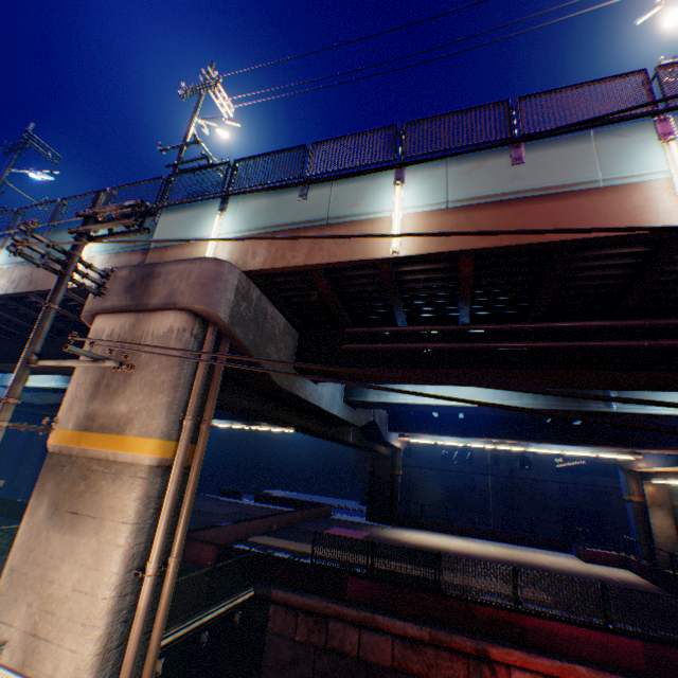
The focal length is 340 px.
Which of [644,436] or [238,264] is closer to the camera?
[238,264]

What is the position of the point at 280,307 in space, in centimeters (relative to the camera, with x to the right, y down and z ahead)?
(-176, -94, 1017)

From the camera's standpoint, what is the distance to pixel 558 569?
71.1 ft

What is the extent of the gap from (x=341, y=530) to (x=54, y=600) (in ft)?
77.6

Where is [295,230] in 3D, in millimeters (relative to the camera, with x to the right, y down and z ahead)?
(-1109, -2740, 8555)

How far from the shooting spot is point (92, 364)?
5.53m

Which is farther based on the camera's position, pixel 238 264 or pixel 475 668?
pixel 475 668

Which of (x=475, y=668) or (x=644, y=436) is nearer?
(x=475, y=668)

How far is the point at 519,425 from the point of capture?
75.8 feet

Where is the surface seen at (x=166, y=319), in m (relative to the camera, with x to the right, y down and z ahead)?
(-3.94, -0.45, 7.76)

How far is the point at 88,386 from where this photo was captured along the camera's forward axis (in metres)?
7.77

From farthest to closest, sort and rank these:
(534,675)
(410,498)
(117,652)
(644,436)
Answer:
1. (410,498)
2. (644,436)
3. (534,675)
4. (117,652)

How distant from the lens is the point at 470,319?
9.85m

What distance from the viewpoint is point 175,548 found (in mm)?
6805

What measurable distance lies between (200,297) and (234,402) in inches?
158

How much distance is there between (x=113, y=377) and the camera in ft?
25.0

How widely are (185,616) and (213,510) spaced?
2136 cm

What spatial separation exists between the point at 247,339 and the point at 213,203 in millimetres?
4363

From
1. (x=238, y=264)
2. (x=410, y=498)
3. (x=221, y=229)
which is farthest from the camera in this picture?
(x=410, y=498)

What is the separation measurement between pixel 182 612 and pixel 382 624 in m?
6.65

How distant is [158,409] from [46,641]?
4.20 metres

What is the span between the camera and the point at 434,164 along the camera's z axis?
25.8 feet

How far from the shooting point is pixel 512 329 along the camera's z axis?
911 centimetres
